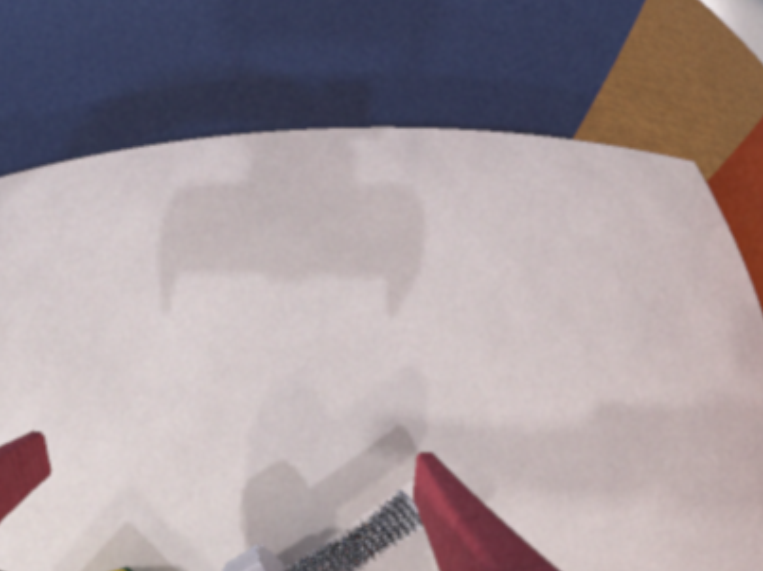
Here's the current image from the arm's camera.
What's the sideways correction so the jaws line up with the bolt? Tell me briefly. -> 0.027 m to the right, approximately.
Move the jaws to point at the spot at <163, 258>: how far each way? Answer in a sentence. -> The move is 0.061 m to the left and 0.061 m up.
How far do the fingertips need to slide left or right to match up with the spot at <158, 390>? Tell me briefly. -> Close to 0.053 m to the left.
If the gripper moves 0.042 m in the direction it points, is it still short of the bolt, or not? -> No.
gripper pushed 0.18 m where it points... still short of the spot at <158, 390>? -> No.
